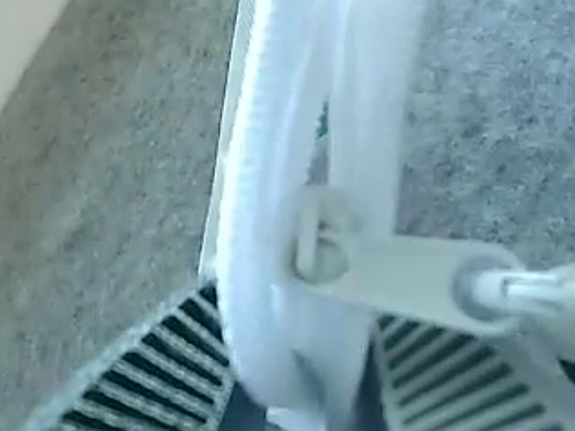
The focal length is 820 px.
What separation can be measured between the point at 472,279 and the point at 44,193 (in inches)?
13.57

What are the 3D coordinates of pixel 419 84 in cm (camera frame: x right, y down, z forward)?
(4.7, -4.7, 29.0)

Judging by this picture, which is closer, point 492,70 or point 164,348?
point 164,348

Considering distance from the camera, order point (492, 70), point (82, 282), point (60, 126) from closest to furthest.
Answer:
point (492, 70) < point (82, 282) < point (60, 126)

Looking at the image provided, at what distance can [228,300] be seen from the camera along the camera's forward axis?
10.5cm

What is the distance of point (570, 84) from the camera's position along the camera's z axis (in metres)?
0.252

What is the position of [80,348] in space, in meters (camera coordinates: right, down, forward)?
(-0.083, 0.053, 0.345)

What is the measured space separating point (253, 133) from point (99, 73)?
35.2 cm

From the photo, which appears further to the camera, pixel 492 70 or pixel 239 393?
pixel 492 70

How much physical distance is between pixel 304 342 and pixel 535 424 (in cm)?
3.2

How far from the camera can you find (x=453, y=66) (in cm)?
28.3

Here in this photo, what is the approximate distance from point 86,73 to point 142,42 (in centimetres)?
4.1

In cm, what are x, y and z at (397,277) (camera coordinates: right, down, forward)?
(1.4, 0.8, 10.7)

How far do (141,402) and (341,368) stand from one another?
0.027 m

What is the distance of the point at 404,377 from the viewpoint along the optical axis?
4.06 inches

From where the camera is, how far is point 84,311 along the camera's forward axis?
1.161 ft

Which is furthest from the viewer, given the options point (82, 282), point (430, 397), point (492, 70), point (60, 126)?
point (60, 126)

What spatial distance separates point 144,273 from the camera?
13.43 inches

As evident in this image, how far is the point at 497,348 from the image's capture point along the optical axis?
105 millimetres

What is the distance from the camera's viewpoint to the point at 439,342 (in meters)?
0.107

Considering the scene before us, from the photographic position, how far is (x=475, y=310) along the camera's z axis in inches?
4.07

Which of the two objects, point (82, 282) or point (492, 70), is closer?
point (492, 70)
